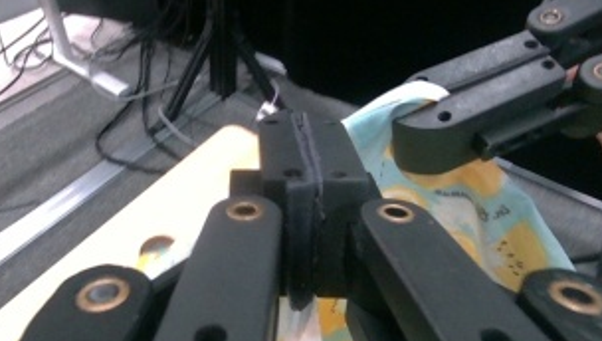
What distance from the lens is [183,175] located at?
2.005 feet

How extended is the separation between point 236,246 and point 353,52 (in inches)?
57.81

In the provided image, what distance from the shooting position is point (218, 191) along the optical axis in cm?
59.9

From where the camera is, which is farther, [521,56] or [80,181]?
[80,181]

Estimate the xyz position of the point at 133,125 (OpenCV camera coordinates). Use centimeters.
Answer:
(-61.7, -16.4, 154.6)

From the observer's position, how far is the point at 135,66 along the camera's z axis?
1.790 m

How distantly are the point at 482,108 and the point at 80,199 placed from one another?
1.393 metres

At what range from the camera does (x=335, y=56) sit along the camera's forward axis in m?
1.518

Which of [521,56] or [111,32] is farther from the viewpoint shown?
[111,32]

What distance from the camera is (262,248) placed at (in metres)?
0.070

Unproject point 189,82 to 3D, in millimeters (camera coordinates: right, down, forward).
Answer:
(-402, -315, 1526)

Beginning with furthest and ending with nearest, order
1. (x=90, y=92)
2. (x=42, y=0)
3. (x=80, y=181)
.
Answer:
(x=90, y=92) → (x=42, y=0) → (x=80, y=181)

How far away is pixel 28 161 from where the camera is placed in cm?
137.2

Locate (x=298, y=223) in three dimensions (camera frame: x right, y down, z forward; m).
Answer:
(-0.001, 0.010, 0.085)

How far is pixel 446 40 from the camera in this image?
4.229 ft

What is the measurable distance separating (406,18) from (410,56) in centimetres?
11.6

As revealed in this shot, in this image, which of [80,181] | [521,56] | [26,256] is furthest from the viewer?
[80,181]

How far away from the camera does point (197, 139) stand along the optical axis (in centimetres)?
154.2

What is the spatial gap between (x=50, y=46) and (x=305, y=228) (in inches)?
80.85

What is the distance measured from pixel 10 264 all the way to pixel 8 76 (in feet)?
2.973

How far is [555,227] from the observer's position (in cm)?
141.0

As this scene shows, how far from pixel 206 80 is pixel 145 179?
1.824 feet

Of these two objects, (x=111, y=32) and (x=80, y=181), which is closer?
(x=80, y=181)
